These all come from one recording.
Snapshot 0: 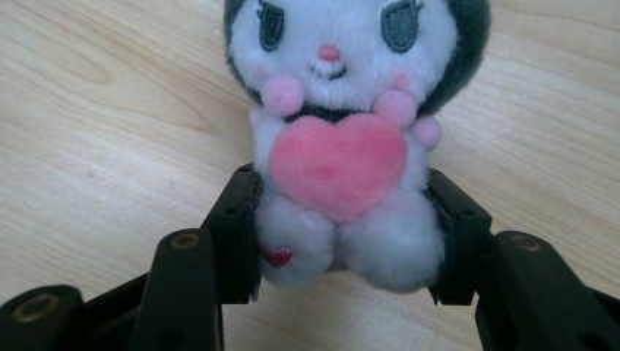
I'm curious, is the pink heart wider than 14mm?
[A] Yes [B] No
A

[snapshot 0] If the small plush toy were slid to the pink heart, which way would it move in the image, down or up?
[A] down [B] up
A

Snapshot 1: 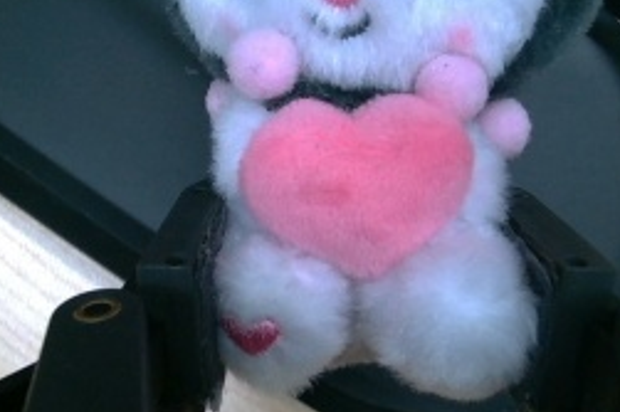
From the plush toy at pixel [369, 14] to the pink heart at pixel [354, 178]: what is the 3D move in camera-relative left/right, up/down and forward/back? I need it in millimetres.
left 2mm; down 19mm; forward 0mm

